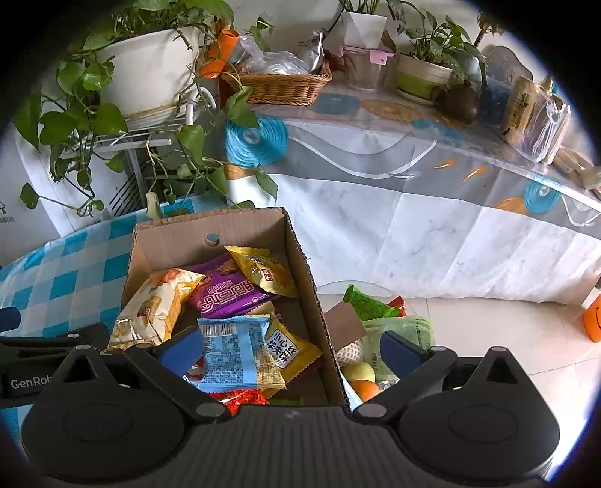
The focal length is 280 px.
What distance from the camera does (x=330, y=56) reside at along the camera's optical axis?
50.6 centimetres

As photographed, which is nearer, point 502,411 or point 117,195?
point 502,411

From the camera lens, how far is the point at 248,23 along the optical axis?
1.613 feet

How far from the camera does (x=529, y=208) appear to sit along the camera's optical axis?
0.420 metres

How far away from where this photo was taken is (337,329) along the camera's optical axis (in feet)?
1.523

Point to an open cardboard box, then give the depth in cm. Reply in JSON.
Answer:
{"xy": [301, 255], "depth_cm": 30.0}

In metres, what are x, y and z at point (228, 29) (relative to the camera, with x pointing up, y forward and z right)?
(0.379, 0.342, -0.105)

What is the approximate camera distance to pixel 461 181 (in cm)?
41.3

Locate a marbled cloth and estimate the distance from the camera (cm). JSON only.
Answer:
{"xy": [413, 210], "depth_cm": 47.5}

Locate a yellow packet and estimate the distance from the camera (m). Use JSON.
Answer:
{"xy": [263, 270], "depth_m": 0.292}

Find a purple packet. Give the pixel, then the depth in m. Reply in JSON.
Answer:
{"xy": [225, 297], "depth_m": 0.275}

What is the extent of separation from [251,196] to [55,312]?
378mm

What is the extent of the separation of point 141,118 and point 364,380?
53.7 cm

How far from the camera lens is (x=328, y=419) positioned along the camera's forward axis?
0.051 metres

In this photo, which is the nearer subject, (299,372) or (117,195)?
(299,372)

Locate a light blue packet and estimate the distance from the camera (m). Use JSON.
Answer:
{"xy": [233, 357], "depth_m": 0.213}

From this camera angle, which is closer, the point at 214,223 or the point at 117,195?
the point at 214,223

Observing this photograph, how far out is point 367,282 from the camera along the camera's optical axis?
630 millimetres

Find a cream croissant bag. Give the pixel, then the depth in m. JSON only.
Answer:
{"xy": [154, 308], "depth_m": 0.205}

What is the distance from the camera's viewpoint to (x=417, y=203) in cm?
46.2

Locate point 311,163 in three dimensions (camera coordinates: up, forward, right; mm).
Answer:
(150, 431, 32)

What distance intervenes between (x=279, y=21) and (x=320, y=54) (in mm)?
211

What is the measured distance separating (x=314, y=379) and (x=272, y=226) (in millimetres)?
186
